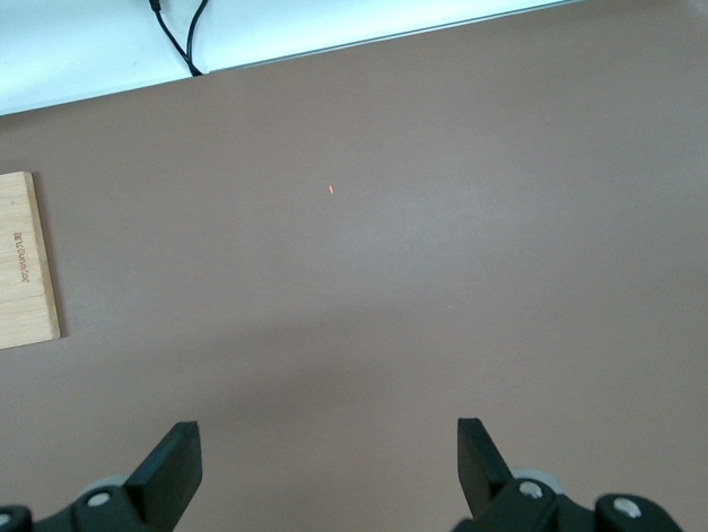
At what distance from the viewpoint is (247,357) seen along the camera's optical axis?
2.009 ft

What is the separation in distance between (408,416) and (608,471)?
0.29 metres

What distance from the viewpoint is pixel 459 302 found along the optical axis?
0.60 meters

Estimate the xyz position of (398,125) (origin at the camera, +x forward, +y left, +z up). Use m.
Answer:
(0.608, -0.061, 0.195)

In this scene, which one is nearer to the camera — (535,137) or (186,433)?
(186,433)

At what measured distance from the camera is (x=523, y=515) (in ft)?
0.31

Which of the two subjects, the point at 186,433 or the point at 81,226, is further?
the point at 81,226

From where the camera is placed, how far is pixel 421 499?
1.976 feet

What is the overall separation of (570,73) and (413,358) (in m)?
0.45

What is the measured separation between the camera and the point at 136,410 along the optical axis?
617mm

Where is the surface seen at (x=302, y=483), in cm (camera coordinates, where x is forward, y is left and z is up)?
(60.8, 7.3, -30.6)

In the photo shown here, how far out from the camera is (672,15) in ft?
1.96

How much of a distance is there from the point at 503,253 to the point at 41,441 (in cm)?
70.5

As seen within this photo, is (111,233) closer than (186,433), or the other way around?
(186,433)

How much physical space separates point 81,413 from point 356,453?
0.39 metres

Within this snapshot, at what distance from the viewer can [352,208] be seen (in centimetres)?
61.0

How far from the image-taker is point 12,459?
0.62 m

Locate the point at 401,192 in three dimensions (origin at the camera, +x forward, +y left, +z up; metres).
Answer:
(0.608, -0.066, 0.102)

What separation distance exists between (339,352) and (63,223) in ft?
1.43

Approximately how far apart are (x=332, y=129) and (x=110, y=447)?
550mm

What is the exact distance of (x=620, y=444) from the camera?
594mm
